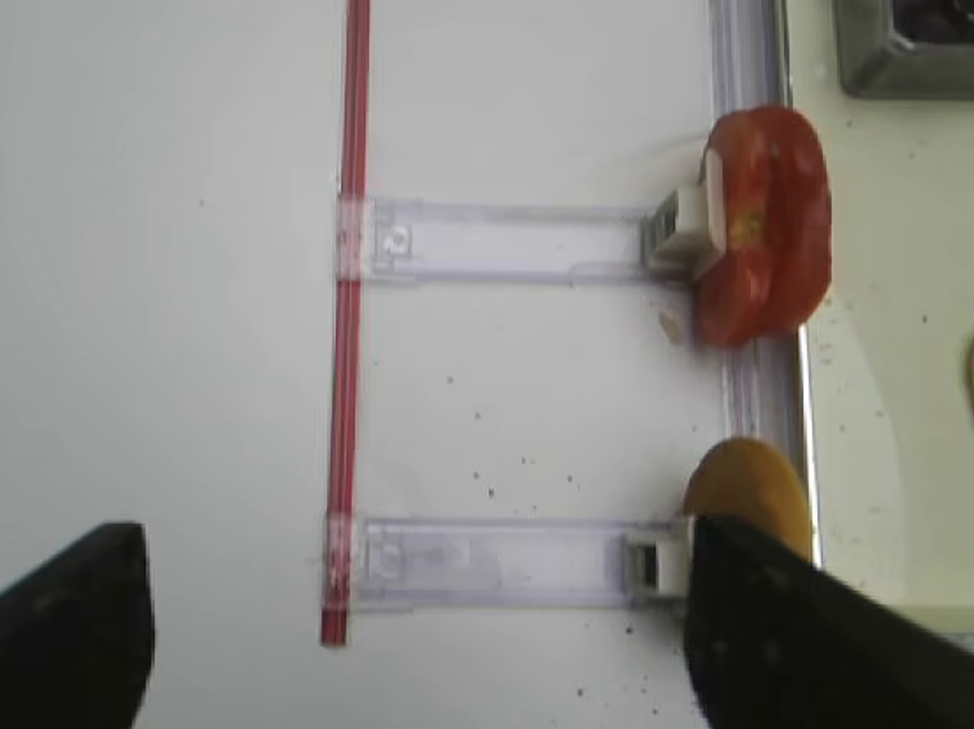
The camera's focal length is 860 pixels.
Question: Is 10 centimeters more than the distance from the fingertips to the tomato slices at (767, 220)?
Answer: no

